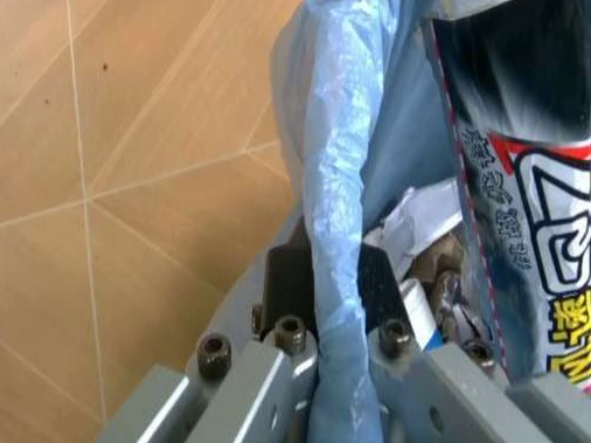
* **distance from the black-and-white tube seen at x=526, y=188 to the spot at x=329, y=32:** 67 mm
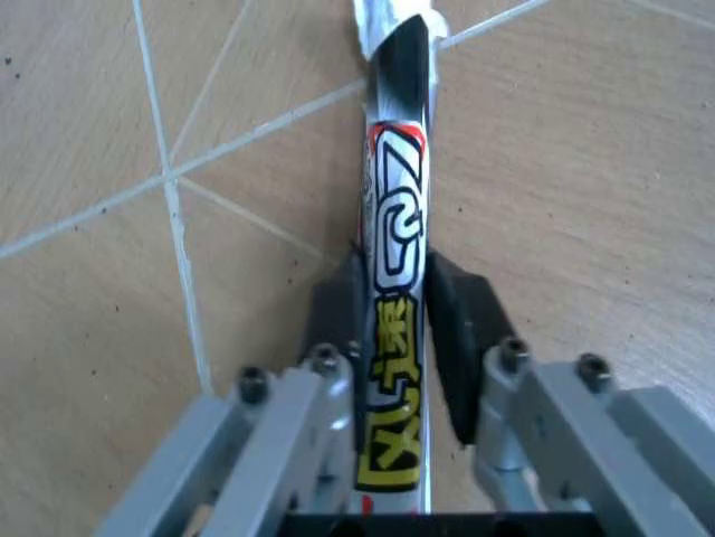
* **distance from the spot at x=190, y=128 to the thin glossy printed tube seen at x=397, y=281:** 118 mm
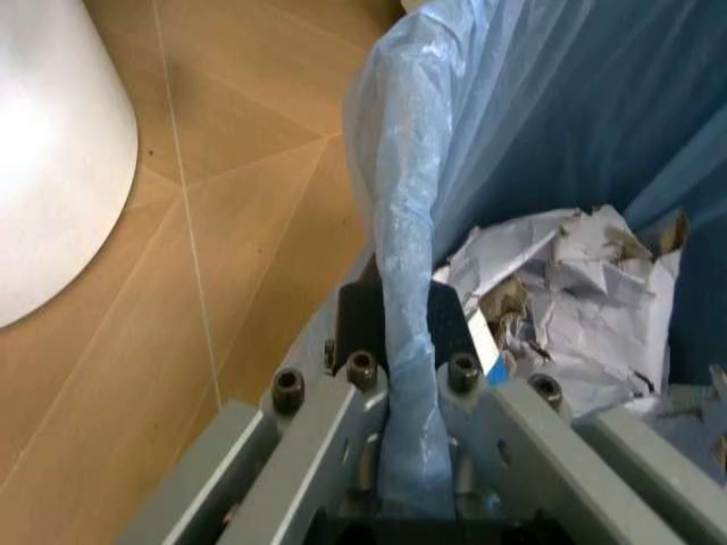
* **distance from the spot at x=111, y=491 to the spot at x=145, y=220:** 238 mm
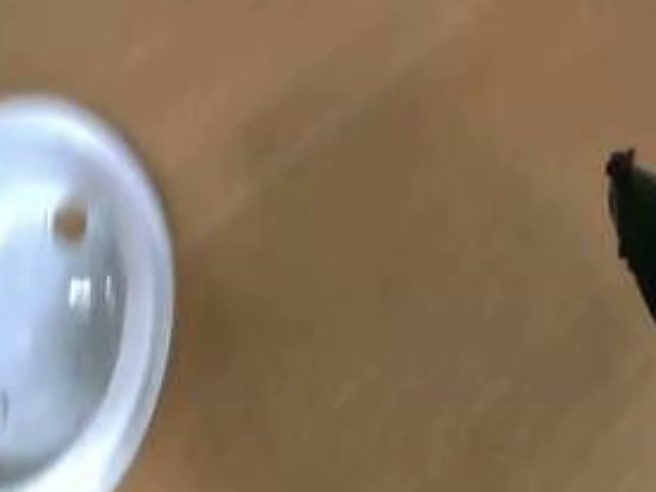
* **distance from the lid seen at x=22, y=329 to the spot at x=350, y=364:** 93 mm
